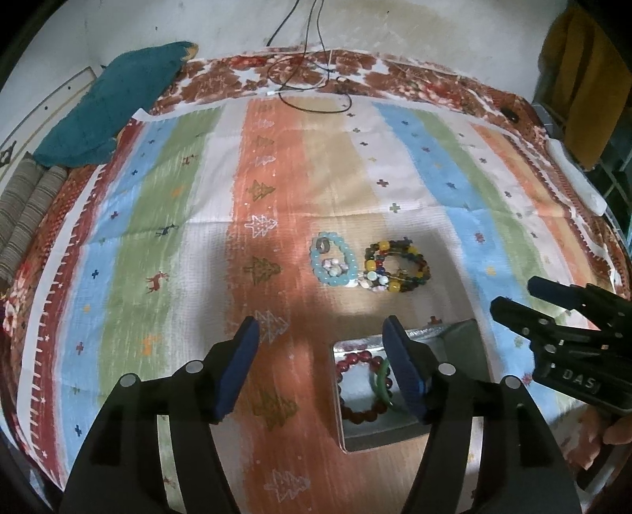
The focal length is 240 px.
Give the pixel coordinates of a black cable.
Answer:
(315,110)

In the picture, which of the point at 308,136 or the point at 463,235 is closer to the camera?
the point at 463,235

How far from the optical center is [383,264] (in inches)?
11.45

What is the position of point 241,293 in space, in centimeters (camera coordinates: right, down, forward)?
(-8.4, 3.5, 25.0)

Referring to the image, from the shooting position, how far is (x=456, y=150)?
464 millimetres

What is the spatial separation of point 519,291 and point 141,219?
595mm

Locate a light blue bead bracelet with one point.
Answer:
(334, 262)

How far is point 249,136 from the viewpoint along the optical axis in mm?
404

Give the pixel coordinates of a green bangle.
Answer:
(381,381)

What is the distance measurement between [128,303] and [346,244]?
0.290m

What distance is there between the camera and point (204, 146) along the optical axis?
386 mm

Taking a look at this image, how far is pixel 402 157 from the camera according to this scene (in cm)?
41.0

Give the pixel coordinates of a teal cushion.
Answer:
(115,106)

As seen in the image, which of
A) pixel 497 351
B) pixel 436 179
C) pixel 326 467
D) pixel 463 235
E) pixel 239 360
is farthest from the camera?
pixel 436 179

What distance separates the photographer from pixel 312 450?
0.175 m

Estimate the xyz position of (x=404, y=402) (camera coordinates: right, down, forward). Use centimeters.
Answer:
(8.5, 14.3, 20.5)

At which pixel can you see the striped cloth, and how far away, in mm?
(276, 189), 337 mm

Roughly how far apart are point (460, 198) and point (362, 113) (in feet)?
1.005

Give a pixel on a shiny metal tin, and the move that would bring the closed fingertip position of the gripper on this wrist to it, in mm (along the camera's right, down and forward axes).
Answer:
(454, 339), offset (140, 48, 86)

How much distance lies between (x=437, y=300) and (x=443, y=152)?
359 millimetres

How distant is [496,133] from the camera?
58.4 cm

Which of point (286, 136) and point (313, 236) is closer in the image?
point (313, 236)

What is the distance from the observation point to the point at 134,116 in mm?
415
